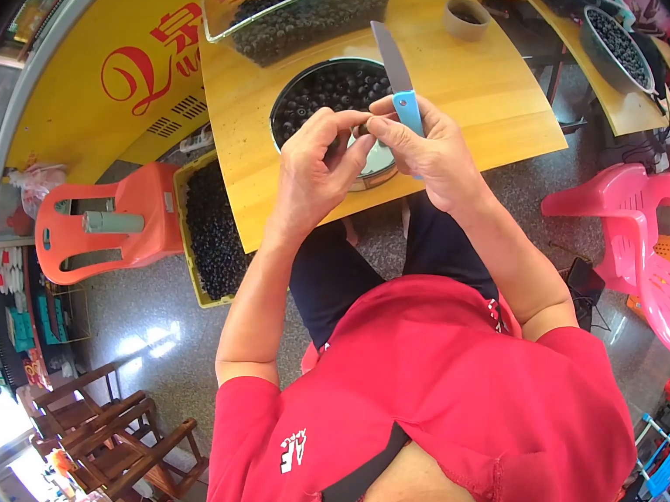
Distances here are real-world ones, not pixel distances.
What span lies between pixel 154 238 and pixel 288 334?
23.93 inches

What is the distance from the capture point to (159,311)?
1106 mm

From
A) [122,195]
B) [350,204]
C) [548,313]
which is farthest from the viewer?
[122,195]

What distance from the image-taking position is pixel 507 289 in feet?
0.93

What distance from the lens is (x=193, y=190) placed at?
80.7cm

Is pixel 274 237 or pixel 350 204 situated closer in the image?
pixel 274 237

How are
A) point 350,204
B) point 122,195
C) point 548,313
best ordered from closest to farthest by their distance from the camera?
1. point 548,313
2. point 350,204
3. point 122,195

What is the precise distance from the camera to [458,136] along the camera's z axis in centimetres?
21.3

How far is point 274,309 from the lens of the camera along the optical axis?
317mm

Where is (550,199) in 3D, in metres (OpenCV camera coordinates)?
(0.779, -0.195, 0.729)

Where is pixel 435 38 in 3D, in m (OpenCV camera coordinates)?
(0.174, -0.377, 0.336)

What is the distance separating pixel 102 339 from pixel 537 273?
226.5 centimetres

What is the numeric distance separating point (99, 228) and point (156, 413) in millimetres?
1354

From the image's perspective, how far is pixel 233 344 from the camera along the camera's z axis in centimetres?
31.1

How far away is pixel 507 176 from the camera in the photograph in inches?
31.73

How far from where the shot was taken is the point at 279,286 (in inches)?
12.02

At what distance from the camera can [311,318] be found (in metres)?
0.51

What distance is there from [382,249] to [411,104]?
2.373 ft

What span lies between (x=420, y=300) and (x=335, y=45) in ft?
1.44

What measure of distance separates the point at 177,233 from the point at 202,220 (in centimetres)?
9.8

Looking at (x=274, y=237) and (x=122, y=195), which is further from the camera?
(x=122, y=195)

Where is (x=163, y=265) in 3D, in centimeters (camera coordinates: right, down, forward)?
(-81.2, 6.0, 108.5)
